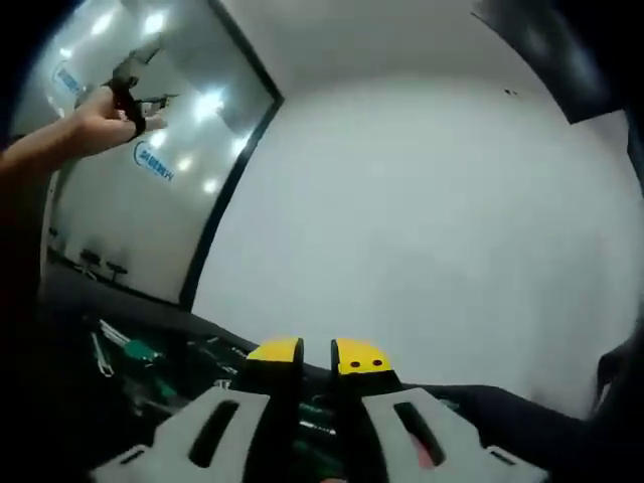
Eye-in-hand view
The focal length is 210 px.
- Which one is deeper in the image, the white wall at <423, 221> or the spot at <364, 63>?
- the spot at <364, 63>
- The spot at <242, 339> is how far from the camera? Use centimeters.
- roughly 62.9 centimeters
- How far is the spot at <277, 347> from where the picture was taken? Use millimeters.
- roughly 91 millimeters
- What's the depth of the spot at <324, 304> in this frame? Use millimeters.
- roughly 661 millimeters
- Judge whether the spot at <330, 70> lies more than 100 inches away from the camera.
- no
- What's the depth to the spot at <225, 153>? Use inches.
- roughly 40.7 inches
